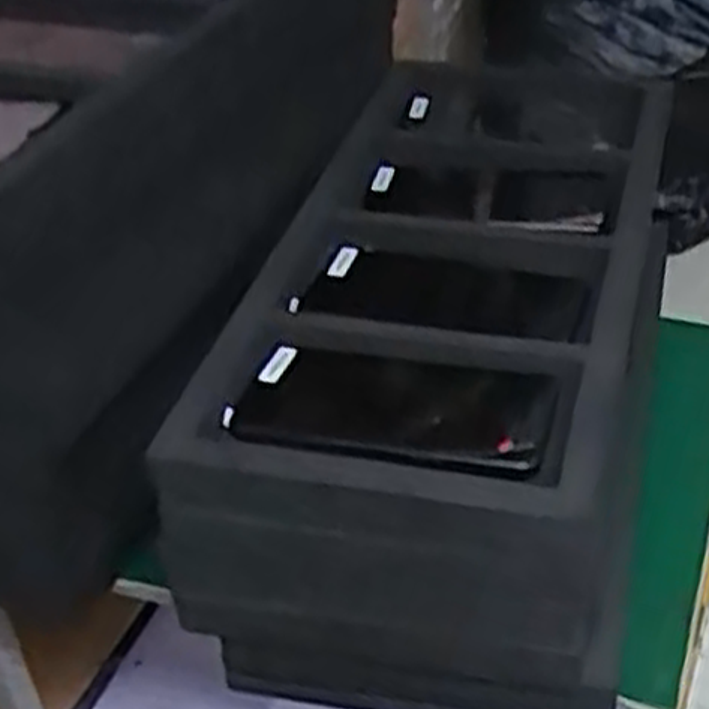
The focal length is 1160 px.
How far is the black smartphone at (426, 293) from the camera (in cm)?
68.6
